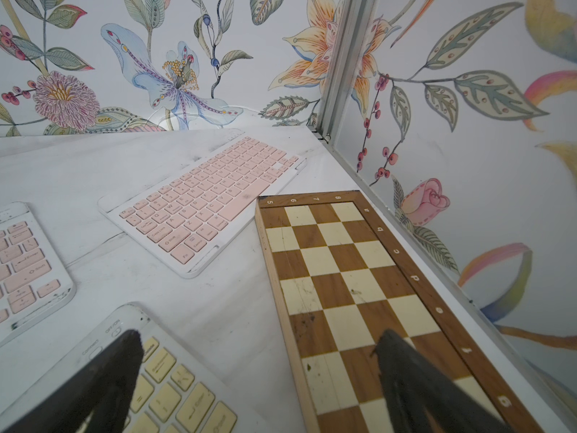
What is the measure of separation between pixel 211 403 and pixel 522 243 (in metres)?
0.31

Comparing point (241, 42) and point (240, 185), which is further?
point (241, 42)

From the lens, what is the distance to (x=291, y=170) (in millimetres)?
360

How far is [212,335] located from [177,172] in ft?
0.70

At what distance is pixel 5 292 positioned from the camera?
168 millimetres

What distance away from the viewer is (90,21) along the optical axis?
0.31 metres

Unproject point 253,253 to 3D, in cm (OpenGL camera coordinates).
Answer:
(-3.7, -3.4, -24.2)

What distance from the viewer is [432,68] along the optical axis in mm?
331

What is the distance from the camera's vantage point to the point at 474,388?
0.16 m

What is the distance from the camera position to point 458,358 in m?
0.17

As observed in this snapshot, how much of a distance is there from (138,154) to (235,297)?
10.26 inches

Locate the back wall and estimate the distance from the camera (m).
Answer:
(177, 119), 0.429 m

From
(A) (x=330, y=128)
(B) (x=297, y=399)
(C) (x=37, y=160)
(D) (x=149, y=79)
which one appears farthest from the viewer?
(A) (x=330, y=128)

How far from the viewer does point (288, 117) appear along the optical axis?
1.652 ft

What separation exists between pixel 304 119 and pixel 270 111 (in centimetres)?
7.9

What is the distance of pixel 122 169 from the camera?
0.975ft

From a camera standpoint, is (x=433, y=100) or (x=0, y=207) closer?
(x=0, y=207)

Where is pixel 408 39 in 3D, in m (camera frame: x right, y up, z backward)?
(0.167, 0.234, -0.358)
